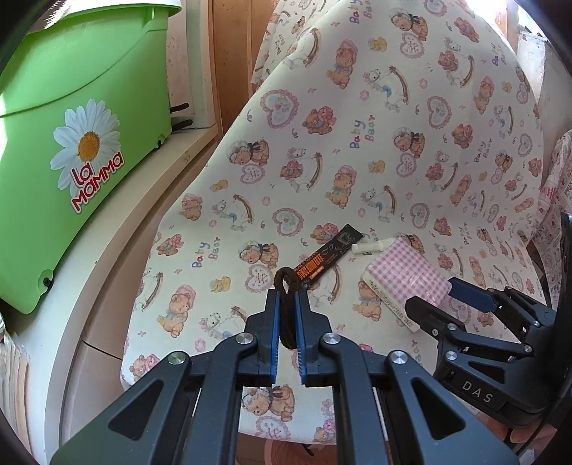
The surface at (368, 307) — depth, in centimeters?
17.2 cm or so.
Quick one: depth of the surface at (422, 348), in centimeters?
About 14.4 cm from the camera.
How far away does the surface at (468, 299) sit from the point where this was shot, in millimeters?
Roughly 142 mm from the viewpoint.
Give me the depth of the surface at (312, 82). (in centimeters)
Depth: 14.9 cm.
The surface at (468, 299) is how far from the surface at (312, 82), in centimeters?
About 23.6 cm.
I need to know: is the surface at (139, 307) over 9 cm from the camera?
yes
